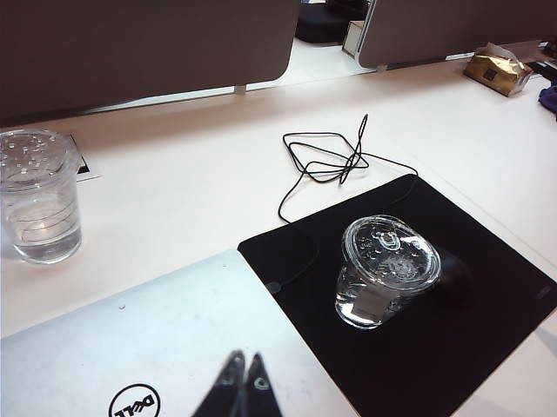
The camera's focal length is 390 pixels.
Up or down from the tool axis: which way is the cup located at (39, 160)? Down
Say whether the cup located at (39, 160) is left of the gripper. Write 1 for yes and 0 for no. 1
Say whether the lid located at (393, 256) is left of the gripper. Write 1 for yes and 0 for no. 0
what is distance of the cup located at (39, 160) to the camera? Approx. 376 millimetres
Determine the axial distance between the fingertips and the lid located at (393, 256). Approx. 252 millimetres
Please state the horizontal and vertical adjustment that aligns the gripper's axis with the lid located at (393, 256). 112 millimetres to the right, 148 millimetres down
